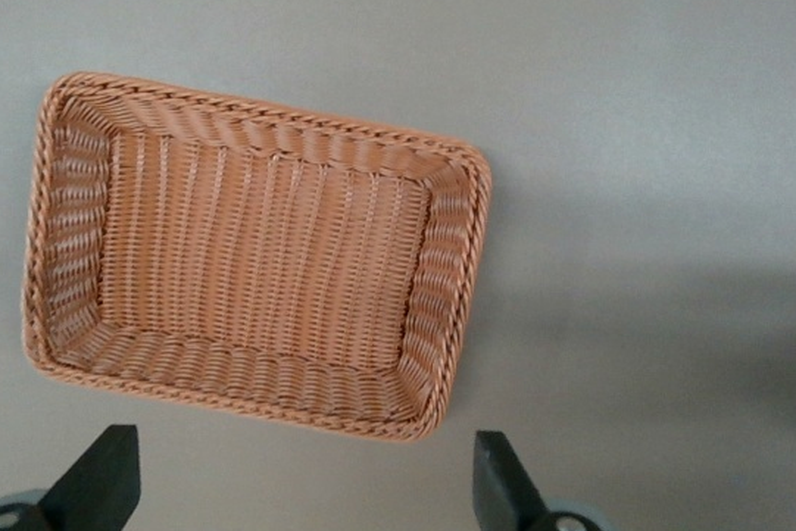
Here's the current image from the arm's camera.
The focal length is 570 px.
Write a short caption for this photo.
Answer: An empty brown woven basket sits on a plain grey surface in front of two dark gripper fingers.
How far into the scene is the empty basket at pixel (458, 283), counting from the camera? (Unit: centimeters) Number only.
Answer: 44.5
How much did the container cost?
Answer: The photo doesn't show its price, so I can't tell.
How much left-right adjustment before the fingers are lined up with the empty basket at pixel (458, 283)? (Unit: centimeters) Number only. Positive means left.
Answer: -10.0
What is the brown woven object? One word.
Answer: Basket
